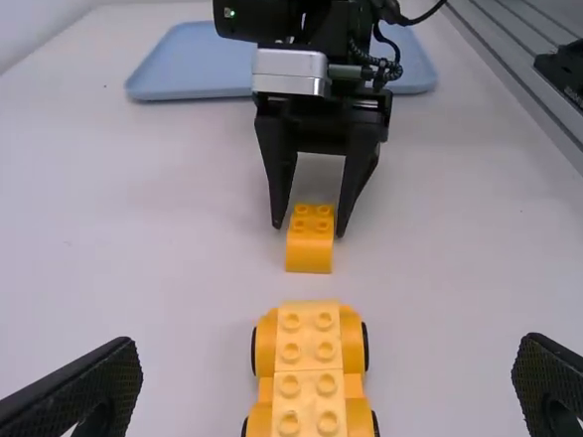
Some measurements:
Only counting the approach direction, the yellow block @ <310, 234> is forward of the fingertip plane by 16.0 cm.
The lateral shift required before the jaws line up with the yellow block @ <310, 234> is 1.1 cm to the left.
